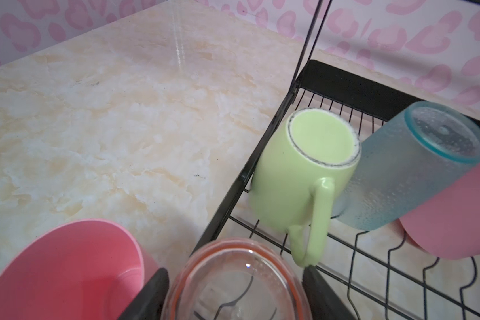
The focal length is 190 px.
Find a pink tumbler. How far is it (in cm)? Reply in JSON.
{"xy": [456, 226], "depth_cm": 18.0}
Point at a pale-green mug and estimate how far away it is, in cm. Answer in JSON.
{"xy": [309, 158], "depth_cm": 13.1}
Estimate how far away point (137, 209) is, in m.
0.235
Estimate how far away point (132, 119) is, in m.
0.311
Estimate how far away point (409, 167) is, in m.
0.149
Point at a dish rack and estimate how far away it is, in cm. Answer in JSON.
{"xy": [368, 103], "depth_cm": 32.5}
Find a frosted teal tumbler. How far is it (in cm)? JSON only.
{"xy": [430, 144], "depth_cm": 13.6}
